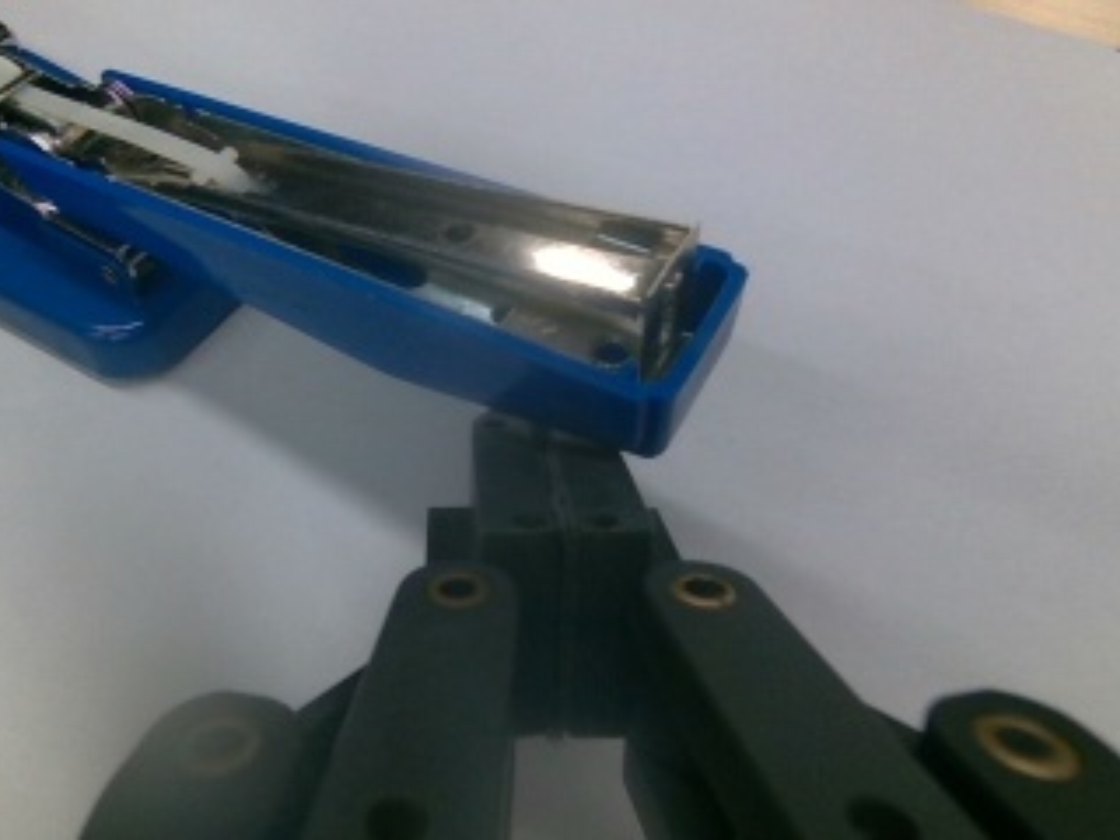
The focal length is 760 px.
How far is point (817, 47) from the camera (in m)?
0.19
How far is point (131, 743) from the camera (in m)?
0.10
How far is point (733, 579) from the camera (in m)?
0.07
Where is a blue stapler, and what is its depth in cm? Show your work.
Pixel: (113, 208)
Endpoints: (166, 367), (244, 109)
Size in the image = √((244 − 166)² + (367 − 109)²) = 270 px
Actual size ≈ 4.5 cm
Distance from the camera = focal length × actual size / size in the image = 760 × 4.5 / 270 = 12.7 cm
